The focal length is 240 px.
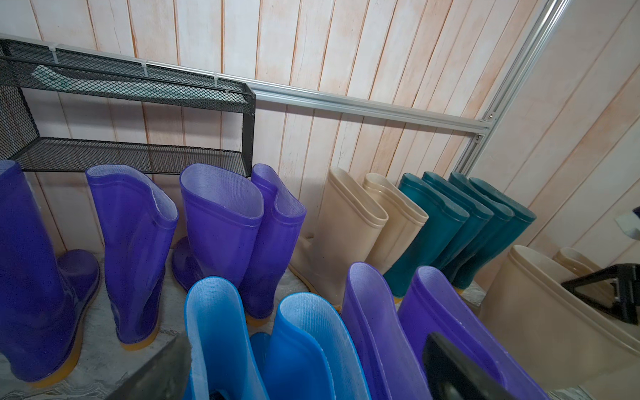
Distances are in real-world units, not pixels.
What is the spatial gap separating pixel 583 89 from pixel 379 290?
0.72 metres

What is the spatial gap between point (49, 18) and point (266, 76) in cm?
32.4

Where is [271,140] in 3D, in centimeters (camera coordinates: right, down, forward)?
(-11.6, -13.0, 56.1)

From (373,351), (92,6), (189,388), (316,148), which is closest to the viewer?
(189,388)

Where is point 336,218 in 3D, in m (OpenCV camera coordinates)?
(0.028, 0.033, 0.445)

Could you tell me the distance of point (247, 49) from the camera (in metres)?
0.46

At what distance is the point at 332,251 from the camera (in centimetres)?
46.4

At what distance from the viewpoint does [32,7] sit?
12.83 inches

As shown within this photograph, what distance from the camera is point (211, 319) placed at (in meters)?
0.21

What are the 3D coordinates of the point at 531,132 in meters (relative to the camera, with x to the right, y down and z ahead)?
(0.564, -0.168, 0.680)

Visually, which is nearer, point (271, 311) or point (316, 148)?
point (271, 311)

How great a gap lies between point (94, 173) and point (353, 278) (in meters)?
0.36

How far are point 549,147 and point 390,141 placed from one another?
0.39m

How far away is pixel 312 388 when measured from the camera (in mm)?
201

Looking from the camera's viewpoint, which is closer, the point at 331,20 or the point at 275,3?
the point at 275,3

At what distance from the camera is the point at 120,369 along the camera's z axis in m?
0.35

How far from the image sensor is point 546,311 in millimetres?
344

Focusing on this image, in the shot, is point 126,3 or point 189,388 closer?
point 189,388

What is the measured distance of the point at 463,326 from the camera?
24.1 cm

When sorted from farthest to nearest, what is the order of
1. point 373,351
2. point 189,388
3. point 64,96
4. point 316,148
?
point 316,148, point 64,96, point 373,351, point 189,388

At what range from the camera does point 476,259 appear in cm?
59.0

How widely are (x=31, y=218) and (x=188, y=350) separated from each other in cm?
37.5

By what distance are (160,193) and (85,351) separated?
295mm
